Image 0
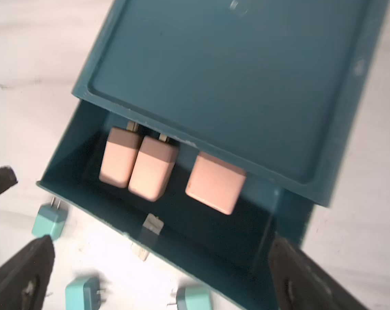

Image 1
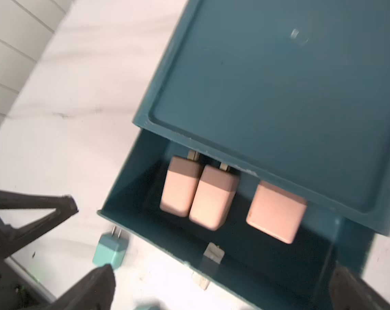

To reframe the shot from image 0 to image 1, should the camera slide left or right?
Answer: Left.
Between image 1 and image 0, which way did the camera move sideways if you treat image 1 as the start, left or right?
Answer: Right.
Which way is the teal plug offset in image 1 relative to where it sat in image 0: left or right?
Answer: Right.
